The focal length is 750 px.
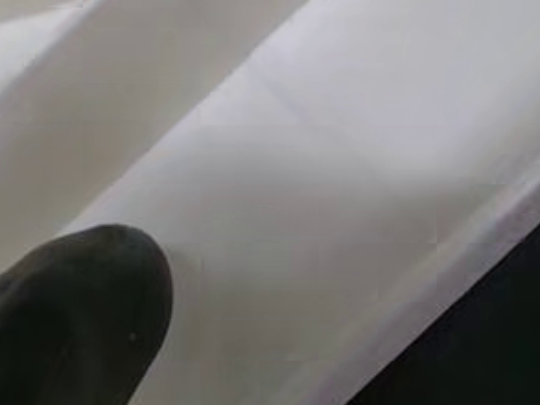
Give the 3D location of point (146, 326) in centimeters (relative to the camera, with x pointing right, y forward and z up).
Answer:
(-1.4, 8.6, -1.4)

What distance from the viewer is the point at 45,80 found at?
0.11 meters

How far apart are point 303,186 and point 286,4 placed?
0.110 ft

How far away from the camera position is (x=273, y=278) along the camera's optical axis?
0.366 ft

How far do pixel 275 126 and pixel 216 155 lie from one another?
0.039 ft

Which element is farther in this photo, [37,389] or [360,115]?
[360,115]

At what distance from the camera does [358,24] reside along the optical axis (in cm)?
13.1

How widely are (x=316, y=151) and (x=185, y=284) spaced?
0.03 m

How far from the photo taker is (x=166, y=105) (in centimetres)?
12.5

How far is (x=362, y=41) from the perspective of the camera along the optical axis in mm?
130

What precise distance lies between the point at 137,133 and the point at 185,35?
18 millimetres

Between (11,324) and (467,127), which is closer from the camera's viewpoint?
(11,324)

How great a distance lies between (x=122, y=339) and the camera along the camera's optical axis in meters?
0.08

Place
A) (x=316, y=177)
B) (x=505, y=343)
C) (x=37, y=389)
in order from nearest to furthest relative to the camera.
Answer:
(x=37, y=389) → (x=505, y=343) → (x=316, y=177)

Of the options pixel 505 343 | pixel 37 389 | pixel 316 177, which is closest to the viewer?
pixel 37 389

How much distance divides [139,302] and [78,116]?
40 millimetres

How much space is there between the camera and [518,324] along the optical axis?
92 mm

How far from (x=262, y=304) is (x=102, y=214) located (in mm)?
33

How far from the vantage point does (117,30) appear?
0.11 metres

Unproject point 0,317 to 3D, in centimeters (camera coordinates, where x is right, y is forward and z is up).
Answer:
(-2.4, 7.0, -1.0)

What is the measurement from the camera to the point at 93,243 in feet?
0.31

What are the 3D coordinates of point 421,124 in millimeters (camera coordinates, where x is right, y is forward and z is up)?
(25, 120, 13)

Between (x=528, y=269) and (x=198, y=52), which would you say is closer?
(x=528, y=269)
